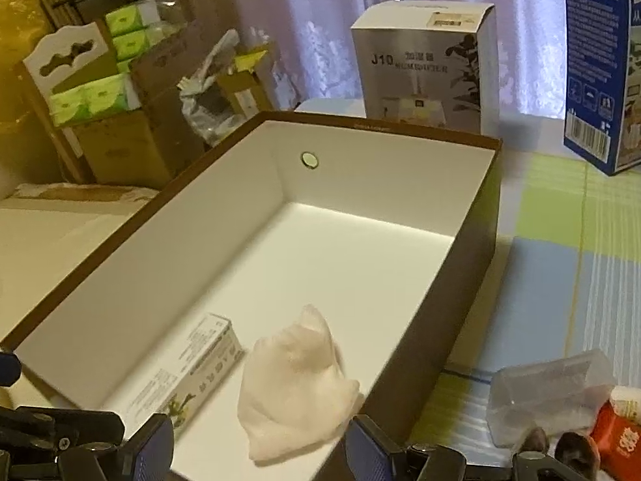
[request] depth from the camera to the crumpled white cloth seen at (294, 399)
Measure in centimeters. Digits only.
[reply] 33
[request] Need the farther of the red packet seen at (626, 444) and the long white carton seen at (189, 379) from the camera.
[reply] long white carton
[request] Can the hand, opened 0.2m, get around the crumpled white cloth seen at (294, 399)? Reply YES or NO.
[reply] YES
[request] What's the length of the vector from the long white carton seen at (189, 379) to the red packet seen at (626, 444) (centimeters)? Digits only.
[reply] 31
